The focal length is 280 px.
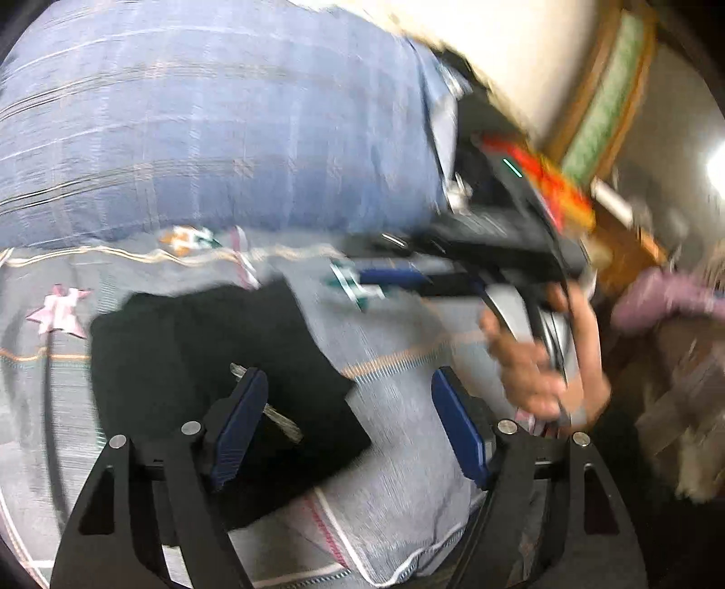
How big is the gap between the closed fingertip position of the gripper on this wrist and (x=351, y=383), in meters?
0.131

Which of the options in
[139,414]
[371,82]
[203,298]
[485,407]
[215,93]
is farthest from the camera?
[371,82]

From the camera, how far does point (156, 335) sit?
0.188m

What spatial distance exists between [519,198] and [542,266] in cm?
5.6

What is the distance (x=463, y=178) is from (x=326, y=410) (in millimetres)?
722

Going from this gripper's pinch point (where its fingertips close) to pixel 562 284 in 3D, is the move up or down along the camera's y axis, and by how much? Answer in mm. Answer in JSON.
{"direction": "up", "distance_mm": 43}

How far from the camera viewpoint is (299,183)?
438mm

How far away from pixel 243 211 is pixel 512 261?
39.7cm

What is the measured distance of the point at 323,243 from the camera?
0.453 meters

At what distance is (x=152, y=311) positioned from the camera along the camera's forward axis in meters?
0.195

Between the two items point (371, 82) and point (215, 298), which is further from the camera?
point (371, 82)

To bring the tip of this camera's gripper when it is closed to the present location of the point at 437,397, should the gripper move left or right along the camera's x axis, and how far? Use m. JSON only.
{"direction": "right", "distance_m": 0.037}

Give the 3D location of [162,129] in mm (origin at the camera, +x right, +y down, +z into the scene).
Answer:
(-262, -234, 273)

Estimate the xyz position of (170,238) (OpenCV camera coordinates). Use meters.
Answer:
(-0.264, -0.085, 0.344)

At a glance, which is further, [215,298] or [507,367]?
[215,298]

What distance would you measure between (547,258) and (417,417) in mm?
200

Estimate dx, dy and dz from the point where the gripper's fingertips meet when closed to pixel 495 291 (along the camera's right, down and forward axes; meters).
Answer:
(0.109, -0.038, 0.058)

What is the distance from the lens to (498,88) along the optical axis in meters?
0.866

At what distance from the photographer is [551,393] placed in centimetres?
15.7

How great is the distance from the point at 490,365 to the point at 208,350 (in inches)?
14.64

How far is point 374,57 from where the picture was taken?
393mm

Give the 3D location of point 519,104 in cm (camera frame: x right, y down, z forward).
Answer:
(92.1, -104.2, 103.5)

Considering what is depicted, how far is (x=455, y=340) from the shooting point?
377 millimetres

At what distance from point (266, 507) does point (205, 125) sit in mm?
454

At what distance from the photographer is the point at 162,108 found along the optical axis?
0.257 m

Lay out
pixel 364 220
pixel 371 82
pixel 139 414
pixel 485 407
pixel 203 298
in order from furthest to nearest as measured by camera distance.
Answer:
pixel 364 220 → pixel 371 82 → pixel 203 298 → pixel 139 414 → pixel 485 407
